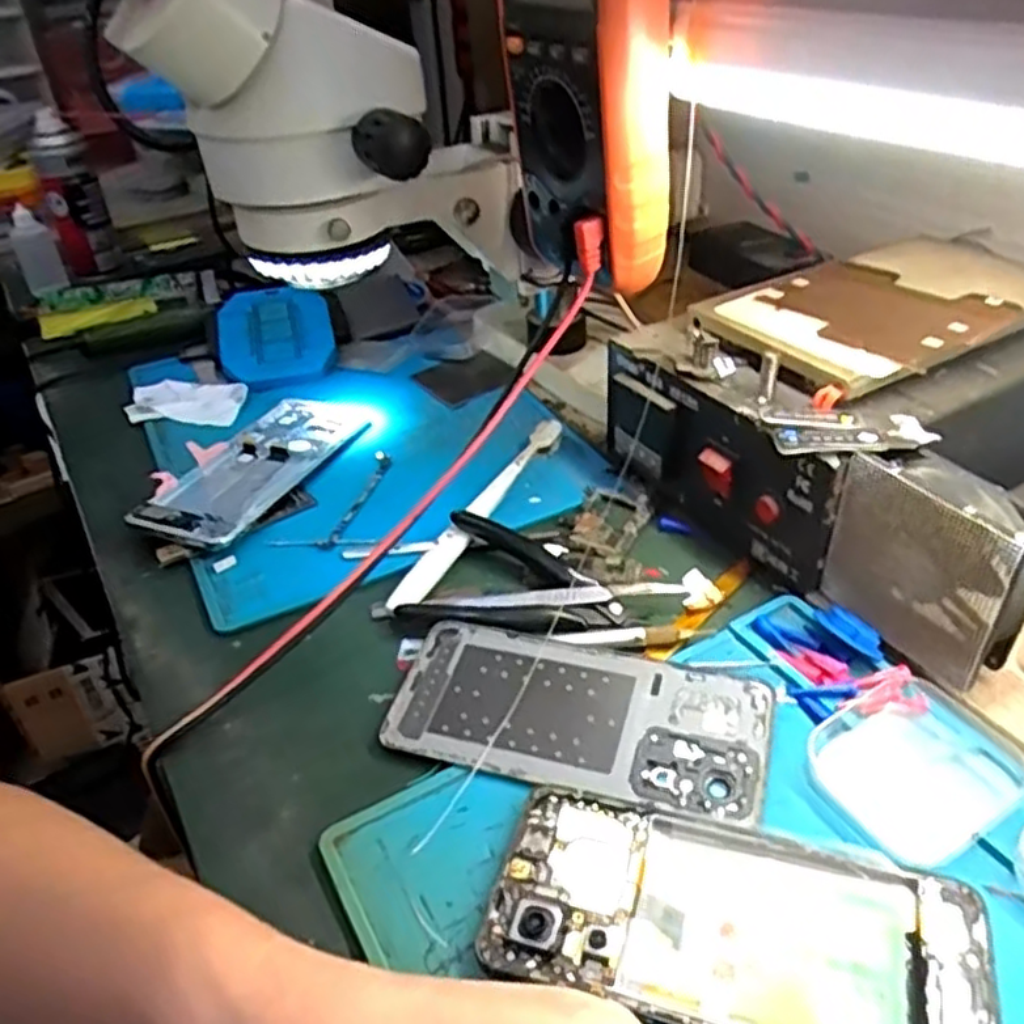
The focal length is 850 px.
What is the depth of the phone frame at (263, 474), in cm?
54.6
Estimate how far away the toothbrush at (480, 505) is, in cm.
48.9
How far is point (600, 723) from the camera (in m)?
0.358
